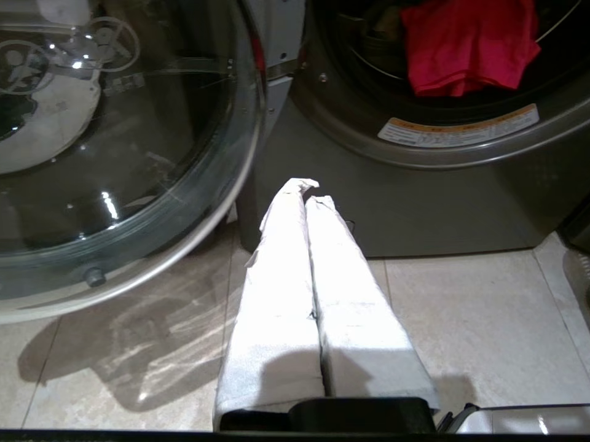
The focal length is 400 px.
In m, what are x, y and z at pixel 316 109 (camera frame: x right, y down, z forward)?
(0.030, -0.164, 0.598)

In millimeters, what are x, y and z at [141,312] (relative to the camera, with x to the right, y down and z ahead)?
(-318, 188, 811)

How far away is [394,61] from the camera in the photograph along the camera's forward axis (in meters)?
0.682

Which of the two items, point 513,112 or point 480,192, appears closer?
point 513,112

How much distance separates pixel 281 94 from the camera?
1.556ft

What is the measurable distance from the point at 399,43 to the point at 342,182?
25.0cm

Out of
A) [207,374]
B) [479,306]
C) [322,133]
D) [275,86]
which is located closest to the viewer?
[275,86]

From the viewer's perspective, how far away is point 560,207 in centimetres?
80.5

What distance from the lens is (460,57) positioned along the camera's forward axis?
2.076ft

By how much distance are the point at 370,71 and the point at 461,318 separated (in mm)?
516

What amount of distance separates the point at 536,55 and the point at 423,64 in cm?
16.2

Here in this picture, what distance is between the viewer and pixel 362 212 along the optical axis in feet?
2.496

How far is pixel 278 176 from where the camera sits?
679mm

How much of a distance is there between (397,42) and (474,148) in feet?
0.710

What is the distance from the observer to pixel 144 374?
2.412 ft

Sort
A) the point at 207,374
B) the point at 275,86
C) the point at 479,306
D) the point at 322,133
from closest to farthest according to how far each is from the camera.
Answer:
the point at 275,86 < the point at 322,133 < the point at 207,374 < the point at 479,306

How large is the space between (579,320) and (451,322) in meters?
0.255

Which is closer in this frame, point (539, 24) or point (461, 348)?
point (539, 24)

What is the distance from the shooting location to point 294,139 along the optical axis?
0.613 meters

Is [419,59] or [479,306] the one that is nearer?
[419,59]

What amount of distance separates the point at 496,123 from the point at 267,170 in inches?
14.46

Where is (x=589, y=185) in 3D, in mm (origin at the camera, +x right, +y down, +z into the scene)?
(526, -63, 761)

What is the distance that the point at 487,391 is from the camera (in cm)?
74.3
